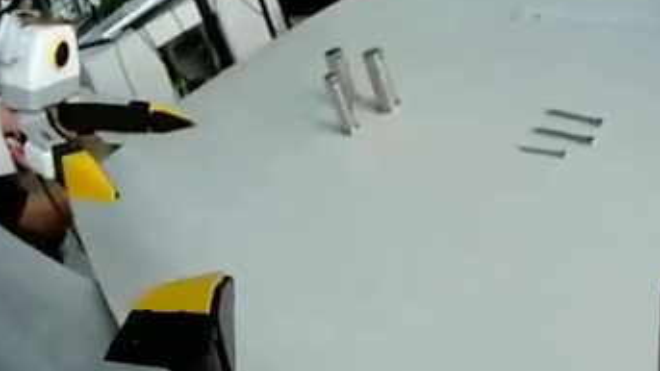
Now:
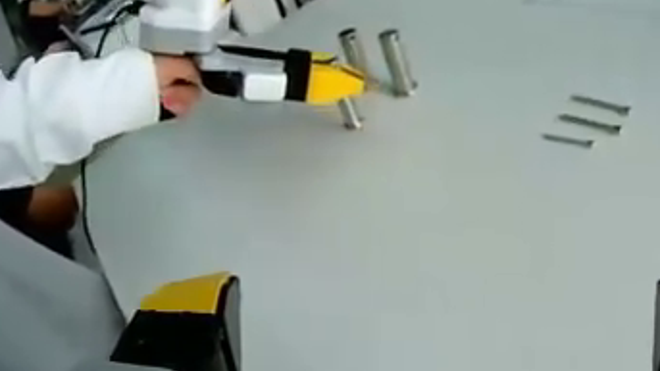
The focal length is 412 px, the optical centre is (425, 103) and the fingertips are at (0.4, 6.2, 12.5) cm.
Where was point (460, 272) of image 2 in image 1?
[441, 274]
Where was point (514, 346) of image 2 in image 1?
[495, 346]
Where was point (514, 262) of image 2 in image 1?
[492, 265]
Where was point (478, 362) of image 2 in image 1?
[459, 361]
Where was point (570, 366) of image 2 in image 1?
[552, 366]
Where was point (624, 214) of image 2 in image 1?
[598, 218]
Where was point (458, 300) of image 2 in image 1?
[439, 302]
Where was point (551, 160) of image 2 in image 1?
[530, 170]
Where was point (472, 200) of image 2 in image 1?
[452, 208]
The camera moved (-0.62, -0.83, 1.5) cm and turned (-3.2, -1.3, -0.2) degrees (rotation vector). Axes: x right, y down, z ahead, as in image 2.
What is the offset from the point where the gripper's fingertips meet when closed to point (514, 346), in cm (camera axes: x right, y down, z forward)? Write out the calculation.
In image 1: (495, 346)
Lens distortion: too large to triangulate
Depth ≈ 17.6 cm
Right of the camera ≈ 4.5 cm
Down from the camera ≈ 12.2 cm
From the fingertips = (right, down, depth) - fingertips = (4.5, 12.2, 17.6) - (0.4, 6.2, 12.5) = (4.1, 6.0, 5.1) cm
Between the fingers? no
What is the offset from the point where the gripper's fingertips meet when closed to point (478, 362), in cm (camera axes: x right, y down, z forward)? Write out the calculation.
In image 1: (459, 361)
Lens distortion: too large to triangulate
Depth ≈ 17.4 cm
Right of the camera ≈ 2.6 cm
Down from the camera ≈ 12.9 cm
From the fingertips = (right, down, depth) - fingertips = (2.6, 12.9, 17.4) - (0.4, 6.2, 12.5) = (2.2, 6.7, 4.9) cm
Between the fingers? no
